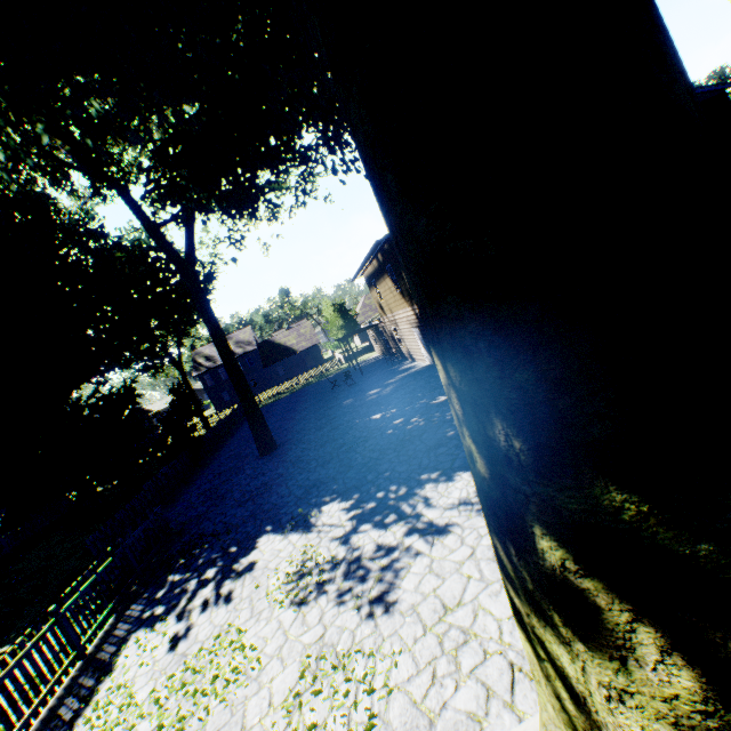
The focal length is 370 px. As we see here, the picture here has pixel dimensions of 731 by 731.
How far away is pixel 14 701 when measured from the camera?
5965 millimetres

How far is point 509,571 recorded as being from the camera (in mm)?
2543

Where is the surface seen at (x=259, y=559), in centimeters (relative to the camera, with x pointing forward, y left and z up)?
(820, 237, -435)

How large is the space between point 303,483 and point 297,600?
17.4 ft

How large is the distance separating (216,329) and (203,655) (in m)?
13.4

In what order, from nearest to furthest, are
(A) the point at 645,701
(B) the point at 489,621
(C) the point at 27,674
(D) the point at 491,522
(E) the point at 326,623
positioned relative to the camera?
(A) the point at 645,701
(D) the point at 491,522
(B) the point at 489,621
(E) the point at 326,623
(C) the point at 27,674

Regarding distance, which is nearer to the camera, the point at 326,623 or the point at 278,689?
the point at 278,689

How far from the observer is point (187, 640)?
6559mm

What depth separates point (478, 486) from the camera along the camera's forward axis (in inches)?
103

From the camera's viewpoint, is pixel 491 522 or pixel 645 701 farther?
pixel 491 522

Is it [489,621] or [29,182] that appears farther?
[29,182]

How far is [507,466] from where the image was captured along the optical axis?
6.84 ft

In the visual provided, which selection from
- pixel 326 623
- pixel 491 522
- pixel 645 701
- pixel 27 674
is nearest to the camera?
pixel 645 701

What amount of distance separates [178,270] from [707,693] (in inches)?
758

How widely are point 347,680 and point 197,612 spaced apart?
4353mm

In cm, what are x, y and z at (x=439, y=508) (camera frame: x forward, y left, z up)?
(705, -142, -277)

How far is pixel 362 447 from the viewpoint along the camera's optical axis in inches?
488

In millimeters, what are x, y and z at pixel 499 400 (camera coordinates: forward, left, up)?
(1894, -695, -180)

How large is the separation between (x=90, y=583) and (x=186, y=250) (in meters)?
13.6

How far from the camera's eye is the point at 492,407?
6.48 feet

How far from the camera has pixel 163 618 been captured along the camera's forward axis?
7586 millimetres

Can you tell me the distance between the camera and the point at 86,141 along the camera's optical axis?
8.33 m

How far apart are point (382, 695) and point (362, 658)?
65cm
